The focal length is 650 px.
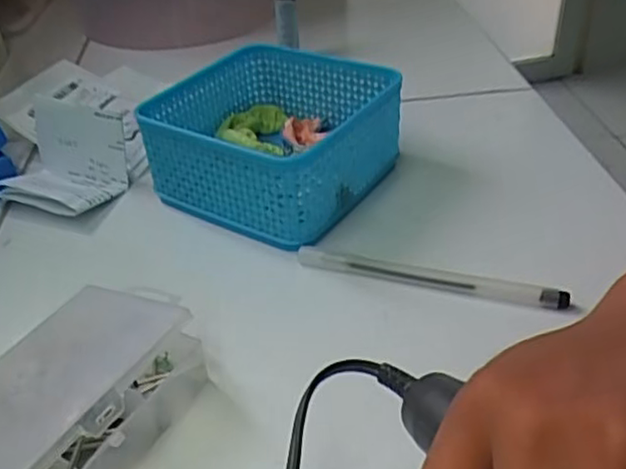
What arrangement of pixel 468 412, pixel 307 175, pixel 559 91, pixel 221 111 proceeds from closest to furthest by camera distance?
pixel 468 412 < pixel 307 175 < pixel 221 111 < pixel 559 91

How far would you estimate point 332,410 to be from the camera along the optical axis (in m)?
0.257

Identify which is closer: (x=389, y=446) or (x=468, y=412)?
(x=468, y=412)

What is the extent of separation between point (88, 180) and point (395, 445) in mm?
296

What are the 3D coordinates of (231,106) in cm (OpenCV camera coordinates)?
(-6.0, -9.3, 47.4)

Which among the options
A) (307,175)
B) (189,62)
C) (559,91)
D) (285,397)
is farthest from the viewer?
(559,91)

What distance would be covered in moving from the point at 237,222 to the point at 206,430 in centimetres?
13.9

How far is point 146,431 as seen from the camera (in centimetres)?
28.2

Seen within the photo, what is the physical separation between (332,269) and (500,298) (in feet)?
0.295

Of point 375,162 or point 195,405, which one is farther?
point 375,162

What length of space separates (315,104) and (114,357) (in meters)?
0.268

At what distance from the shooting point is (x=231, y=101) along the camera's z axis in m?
0.473

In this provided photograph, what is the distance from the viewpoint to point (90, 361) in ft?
0.884

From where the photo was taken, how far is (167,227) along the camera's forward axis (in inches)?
16.70

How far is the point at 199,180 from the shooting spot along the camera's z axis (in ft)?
1.279

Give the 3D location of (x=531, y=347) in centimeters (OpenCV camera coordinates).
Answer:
(6.3, 3.3, 19.1)

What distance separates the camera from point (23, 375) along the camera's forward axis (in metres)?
0.265

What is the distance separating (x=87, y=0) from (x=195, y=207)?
41.7 centimetres

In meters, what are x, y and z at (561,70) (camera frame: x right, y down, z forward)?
(0.809, -0.536, 2.165)

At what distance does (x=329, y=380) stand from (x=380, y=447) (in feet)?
0.107

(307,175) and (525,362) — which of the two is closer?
(525,362)

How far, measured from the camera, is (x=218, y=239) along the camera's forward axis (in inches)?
15.99

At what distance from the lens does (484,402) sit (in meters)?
0.162
